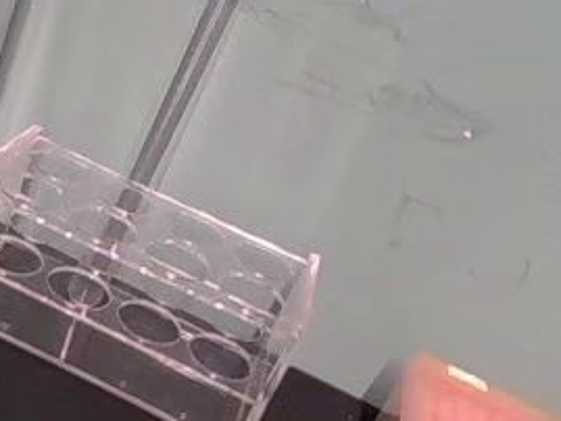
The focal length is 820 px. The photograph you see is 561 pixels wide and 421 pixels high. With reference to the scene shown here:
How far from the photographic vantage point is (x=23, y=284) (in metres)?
0.377

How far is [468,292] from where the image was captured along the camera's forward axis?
0.416m

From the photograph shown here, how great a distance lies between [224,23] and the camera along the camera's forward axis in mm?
382

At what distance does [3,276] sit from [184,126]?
11.4 centimetres

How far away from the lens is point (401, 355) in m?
0.433

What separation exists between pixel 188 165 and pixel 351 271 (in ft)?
0.316

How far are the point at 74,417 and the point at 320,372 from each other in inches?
6.03

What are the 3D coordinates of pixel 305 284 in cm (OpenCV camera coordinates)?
(1.0, 3.4, 38.1)

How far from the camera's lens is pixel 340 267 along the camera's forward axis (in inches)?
16.53

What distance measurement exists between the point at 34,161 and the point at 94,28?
0.073m

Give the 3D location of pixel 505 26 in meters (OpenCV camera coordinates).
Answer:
(0.093, -0.078, 0.368)

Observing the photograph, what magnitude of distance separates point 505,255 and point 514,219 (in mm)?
18

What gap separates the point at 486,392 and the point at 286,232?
0.118 meters

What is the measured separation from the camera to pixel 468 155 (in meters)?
0.391

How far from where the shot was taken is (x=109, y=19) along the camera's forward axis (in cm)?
38.8

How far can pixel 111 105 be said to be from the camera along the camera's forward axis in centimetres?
40.4

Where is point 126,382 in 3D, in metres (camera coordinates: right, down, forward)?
(-0.069, 0.077, 0.363)

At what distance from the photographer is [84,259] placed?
0.417 meters
